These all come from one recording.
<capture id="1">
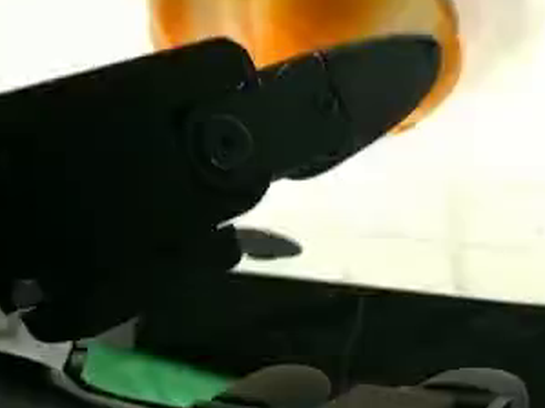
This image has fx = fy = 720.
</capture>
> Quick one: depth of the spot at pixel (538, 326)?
It's about 79.6 centimetres away.
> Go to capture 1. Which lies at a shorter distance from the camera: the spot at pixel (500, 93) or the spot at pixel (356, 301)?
The spot at pixel (500, 93) is nearer the lens.
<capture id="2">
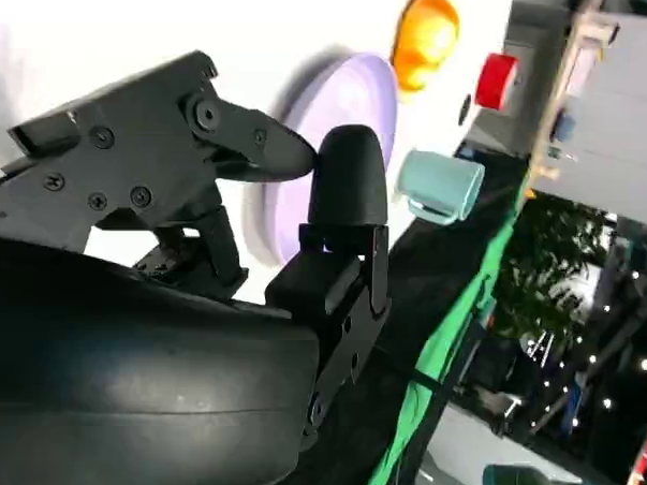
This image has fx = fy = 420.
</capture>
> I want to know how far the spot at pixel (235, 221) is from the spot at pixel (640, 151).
I'd say 252.4 centimetres.
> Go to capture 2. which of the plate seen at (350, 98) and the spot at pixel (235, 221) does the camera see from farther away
Farther: the plate seen at (350, 98)
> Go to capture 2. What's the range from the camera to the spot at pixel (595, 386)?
The spot at pixel (595, 386) sits about 471.3 centimetres away.
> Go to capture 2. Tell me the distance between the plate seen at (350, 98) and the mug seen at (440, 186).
The distance is about 22.6 centimetres.
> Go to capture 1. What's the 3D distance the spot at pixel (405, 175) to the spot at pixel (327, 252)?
approx 13.9 centimetres
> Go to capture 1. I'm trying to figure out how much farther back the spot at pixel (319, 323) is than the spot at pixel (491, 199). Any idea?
About 49.9 centimetres.
